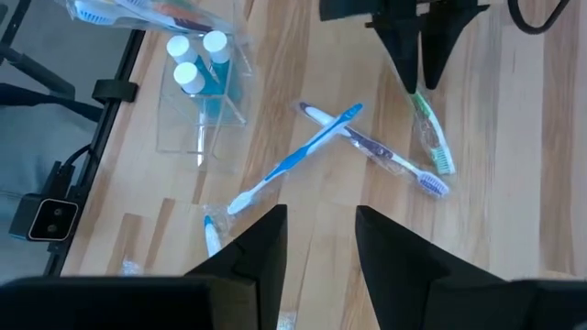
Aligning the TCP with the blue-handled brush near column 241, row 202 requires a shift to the left.
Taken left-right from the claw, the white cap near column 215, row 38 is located 85 mm to the left.
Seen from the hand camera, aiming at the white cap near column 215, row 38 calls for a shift up.
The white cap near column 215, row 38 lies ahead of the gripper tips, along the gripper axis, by 210 mm.
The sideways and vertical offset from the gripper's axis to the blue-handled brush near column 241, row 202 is 66 mm to the left and 92 mm down.
